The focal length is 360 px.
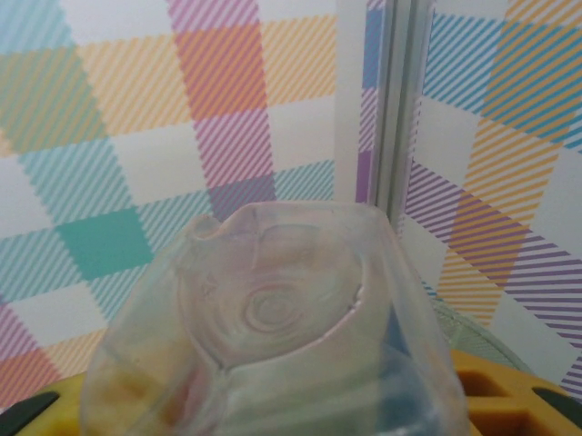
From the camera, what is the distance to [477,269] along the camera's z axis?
0.430 meters

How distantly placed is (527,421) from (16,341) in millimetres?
569

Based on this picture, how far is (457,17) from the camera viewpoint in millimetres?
359

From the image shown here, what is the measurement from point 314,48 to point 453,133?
186mm

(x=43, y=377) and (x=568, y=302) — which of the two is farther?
(x=43, y=377)

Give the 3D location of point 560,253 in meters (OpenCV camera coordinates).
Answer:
(0.253, 0.032, 0.327)

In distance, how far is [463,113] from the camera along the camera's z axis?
38.7 cm

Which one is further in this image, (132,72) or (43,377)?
(43,377)

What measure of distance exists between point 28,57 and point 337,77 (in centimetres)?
31.3

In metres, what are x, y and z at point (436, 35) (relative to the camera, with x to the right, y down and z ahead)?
(0.165, -0.202, 0.389)

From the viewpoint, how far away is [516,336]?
1.314ft

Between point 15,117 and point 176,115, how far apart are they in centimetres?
14.6

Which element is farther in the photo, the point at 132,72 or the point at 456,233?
the point at 456,233

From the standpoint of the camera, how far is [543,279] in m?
0.351

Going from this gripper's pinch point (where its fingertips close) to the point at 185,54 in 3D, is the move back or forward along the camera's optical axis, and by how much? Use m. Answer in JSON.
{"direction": "forward", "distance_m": 0.263}

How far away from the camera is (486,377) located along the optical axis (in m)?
0.066

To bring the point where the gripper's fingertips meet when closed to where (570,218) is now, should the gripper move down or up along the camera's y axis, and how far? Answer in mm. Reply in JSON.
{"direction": "up", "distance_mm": 36}

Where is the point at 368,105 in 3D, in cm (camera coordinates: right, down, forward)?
(10.7, -14.9, 46.7)

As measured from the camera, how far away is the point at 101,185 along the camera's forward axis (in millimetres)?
393

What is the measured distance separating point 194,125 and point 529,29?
32.8 centimetres

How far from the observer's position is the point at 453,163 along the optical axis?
420 mm

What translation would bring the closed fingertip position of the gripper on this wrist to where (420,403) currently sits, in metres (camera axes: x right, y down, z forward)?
(0.022, -0.003, -0.032)

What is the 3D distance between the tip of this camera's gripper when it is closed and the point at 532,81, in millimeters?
341

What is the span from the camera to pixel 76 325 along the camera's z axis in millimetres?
477

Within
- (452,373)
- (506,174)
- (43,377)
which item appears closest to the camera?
(452,373)

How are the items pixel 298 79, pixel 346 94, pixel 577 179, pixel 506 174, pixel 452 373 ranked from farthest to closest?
1. pixel 346 94
2. pixel 298 79
3. pixel 506 174
4. pixel 577 179
5. pixel 452 373

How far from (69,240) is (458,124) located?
46.4cm
